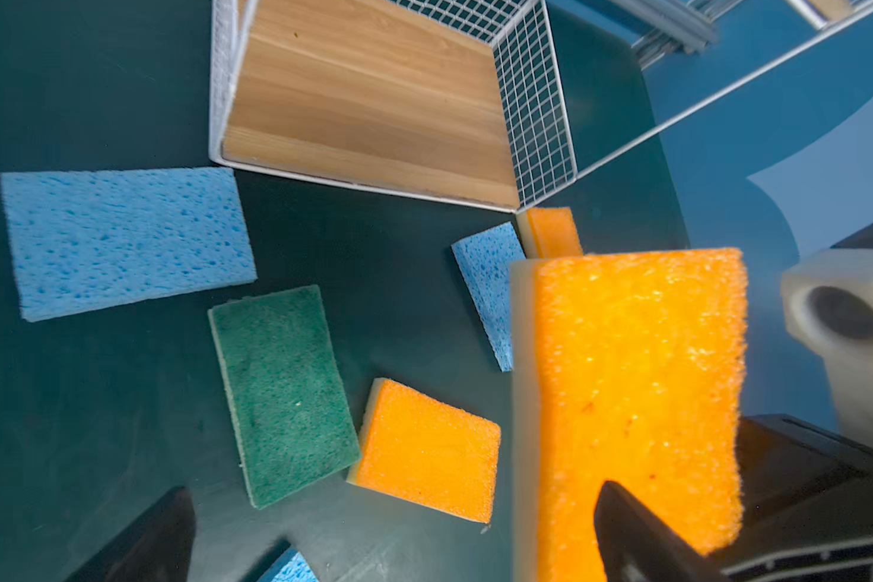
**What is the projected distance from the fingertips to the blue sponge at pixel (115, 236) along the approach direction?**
14.5 cm

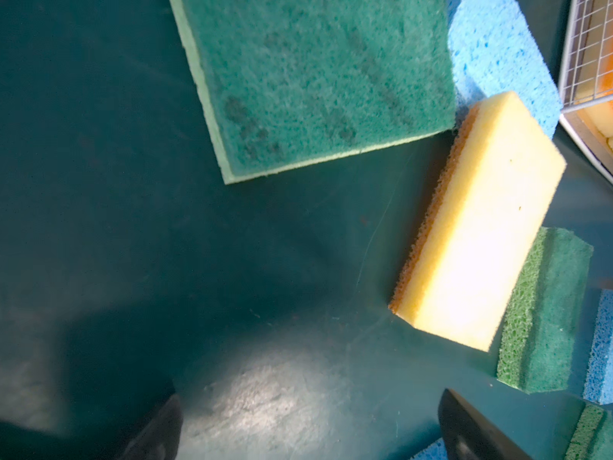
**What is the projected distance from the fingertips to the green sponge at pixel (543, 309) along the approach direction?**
7.8 cm

